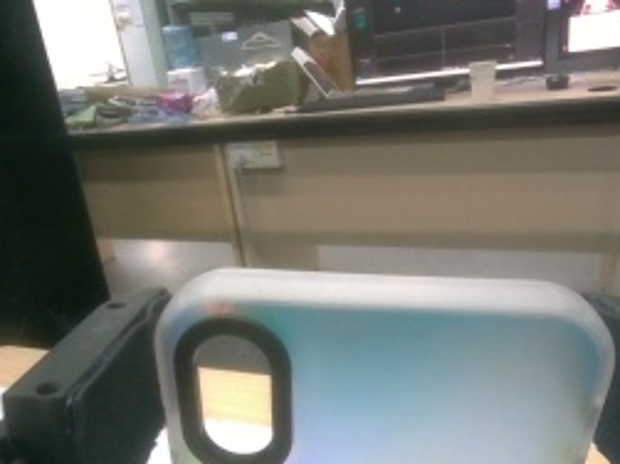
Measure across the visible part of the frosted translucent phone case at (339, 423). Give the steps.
True size ≈ 6.5 cm
Endpoints: (169, 423), (594, 423)
Apparent size = 594 - 169 = 425 px
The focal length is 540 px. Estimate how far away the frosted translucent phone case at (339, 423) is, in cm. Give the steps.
Depth = focal length * true size / apparent size = 540 * 6.5 / 425 = 8.3 cm
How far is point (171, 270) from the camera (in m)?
2.590
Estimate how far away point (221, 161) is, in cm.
171.9
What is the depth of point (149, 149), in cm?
179.7
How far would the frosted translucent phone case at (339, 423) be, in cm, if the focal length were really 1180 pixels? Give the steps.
Depth = focal length * true size / apparent size = 1180 * 6.5 / 425 = 18.0 cm
